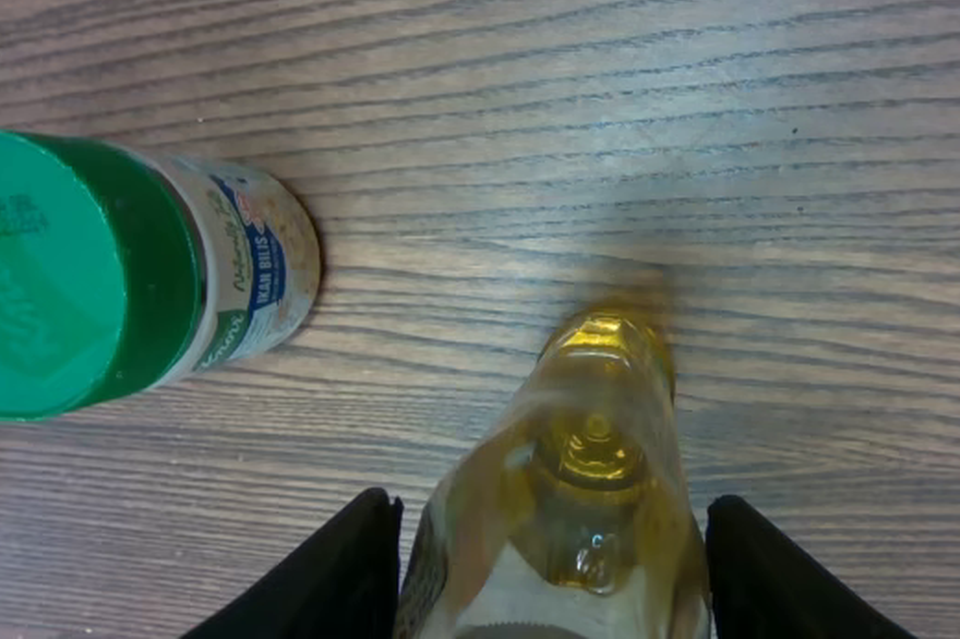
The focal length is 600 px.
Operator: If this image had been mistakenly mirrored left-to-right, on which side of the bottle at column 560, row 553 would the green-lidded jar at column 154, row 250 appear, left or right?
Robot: right
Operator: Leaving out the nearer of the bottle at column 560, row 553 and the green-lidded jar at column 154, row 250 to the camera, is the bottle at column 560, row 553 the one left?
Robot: no
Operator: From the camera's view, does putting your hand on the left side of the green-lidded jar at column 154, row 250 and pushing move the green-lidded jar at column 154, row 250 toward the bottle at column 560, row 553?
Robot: yes
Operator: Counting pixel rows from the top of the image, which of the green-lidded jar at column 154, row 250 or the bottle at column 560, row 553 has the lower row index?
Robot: the green-lidded jar
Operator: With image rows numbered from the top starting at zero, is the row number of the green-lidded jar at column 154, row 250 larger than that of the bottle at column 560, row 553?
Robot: no
